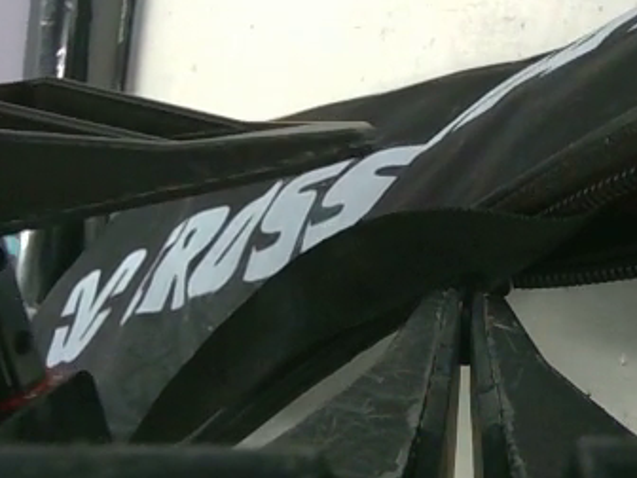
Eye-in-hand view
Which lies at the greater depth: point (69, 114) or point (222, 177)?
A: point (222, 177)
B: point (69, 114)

B: point (69, 114)

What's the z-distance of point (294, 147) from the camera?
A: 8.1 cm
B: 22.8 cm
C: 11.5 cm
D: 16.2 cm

D: 16.2 cm

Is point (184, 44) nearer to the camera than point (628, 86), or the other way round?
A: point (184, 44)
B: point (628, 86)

B: point (628, 86)

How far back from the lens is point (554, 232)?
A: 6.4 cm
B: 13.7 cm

B: 13.7 cm

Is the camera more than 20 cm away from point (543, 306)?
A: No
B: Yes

B: Yes

